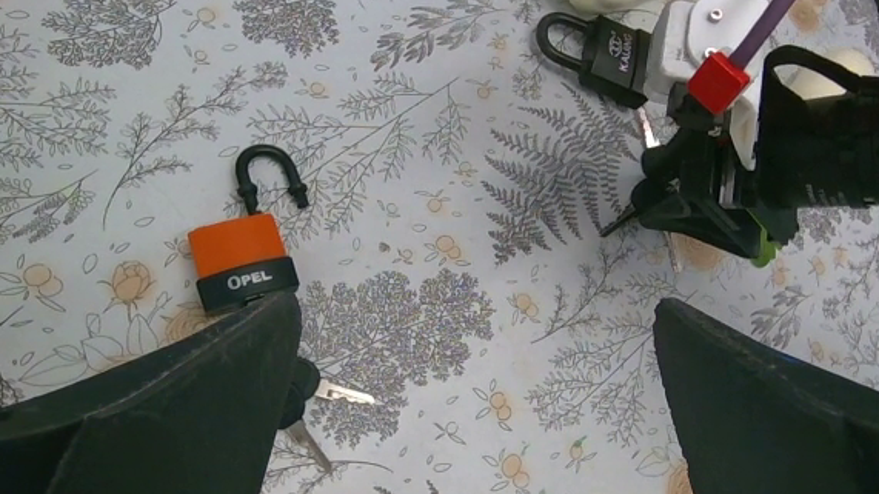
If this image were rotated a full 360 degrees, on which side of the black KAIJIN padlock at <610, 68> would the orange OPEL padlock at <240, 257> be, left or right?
Left
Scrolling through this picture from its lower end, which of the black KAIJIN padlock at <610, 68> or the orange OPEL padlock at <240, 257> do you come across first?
The orange OPEL padlock
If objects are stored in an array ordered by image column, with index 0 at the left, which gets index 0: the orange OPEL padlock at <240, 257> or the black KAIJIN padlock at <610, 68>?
The orange OPEL padlock
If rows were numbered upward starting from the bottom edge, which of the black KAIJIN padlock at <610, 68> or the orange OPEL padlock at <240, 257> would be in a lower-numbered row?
The orange OPEL padlock
